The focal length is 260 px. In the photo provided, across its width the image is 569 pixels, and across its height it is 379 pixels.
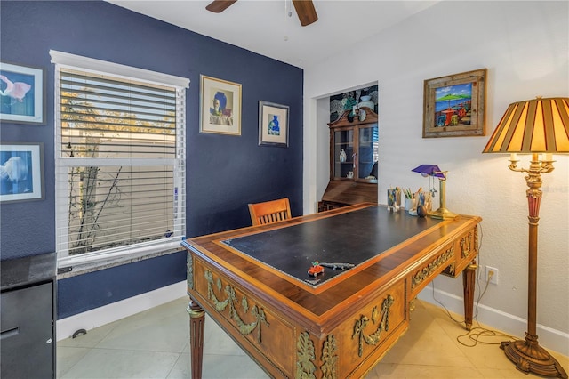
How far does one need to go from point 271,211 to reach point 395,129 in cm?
142

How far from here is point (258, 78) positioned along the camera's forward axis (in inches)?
118

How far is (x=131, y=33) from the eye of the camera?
2154 millimetres

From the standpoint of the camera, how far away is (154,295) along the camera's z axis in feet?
7.72

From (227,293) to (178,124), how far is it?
1886 millimetres

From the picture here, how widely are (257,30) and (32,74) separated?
1.77m

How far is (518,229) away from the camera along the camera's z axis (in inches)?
73.0

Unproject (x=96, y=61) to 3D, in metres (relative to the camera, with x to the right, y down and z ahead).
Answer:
(-1.43, -0.97, 1.99)

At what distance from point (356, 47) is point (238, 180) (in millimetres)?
1881

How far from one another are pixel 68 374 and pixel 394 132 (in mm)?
3009

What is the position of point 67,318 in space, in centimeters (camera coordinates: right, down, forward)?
(-162, 96, 195)

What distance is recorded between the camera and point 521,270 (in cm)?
186

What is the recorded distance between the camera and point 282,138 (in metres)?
3.25

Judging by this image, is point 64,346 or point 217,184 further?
point 217,184

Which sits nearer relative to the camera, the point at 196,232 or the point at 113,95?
the point at 113,95

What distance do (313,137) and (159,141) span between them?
1.88 metres

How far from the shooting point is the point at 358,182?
11.3 feet

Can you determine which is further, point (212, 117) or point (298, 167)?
point (298, 167)

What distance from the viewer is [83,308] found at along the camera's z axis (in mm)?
2018

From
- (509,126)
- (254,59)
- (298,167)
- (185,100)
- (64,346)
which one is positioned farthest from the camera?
(298,167)

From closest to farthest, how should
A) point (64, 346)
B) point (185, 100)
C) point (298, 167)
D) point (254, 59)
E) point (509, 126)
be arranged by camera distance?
point (509, 126)
point (64, 346)
point (185, 100)
point (254, 59)
point (298, 167)

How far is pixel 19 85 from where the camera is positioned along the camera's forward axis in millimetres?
1713

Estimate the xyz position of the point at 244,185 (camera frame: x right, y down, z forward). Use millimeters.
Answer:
(-453, -45, 2934)
